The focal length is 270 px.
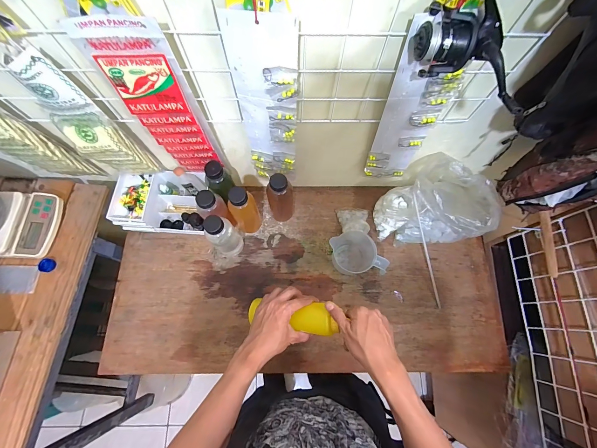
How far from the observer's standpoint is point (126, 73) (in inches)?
15.40

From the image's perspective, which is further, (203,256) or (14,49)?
(203,256)

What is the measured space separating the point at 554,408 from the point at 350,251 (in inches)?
21.80

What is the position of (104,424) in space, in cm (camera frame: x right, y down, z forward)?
(-56.2, 58.2, 77.3)

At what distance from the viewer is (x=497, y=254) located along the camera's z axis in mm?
818

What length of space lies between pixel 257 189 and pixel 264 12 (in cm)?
50.9

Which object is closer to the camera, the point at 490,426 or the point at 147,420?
the point at 490,426

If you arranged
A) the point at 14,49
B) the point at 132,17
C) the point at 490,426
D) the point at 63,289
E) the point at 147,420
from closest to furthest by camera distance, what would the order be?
the point at 132,17
the point at 14,49
the point at 63,289
the point at 490,426
the point at 147,420

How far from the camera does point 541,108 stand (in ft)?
1.283

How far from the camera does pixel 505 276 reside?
30.82 inches

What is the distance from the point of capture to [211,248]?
0.737m

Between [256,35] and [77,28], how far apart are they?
22.1 centimetres

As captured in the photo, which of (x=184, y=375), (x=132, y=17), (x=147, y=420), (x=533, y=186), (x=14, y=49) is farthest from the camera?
(x=184, y=375)

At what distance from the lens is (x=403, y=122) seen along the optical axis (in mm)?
507

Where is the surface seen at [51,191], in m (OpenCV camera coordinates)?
(-0.636, -0.083, 0.690)

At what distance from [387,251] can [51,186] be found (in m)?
0.909

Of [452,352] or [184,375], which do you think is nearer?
[452,352]

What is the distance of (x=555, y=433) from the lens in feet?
1.884

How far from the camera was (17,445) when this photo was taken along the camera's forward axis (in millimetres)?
527

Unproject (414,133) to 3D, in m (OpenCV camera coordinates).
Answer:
(0.231, -0.180, 0.538)

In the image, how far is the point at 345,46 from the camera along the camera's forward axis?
39.8 centimetres

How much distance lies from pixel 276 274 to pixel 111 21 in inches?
22.66

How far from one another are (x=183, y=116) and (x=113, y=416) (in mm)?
951
